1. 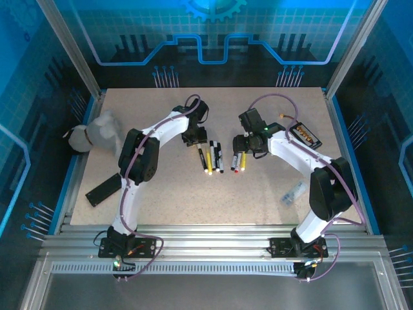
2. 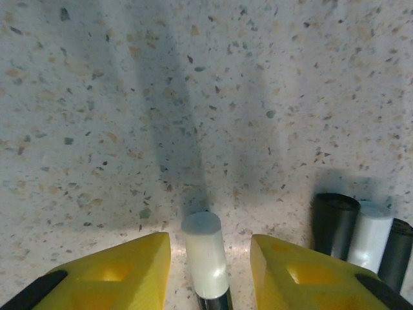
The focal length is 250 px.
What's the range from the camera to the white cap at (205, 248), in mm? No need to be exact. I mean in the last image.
91

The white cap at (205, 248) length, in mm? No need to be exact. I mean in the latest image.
34

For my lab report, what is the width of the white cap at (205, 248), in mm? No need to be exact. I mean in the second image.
14

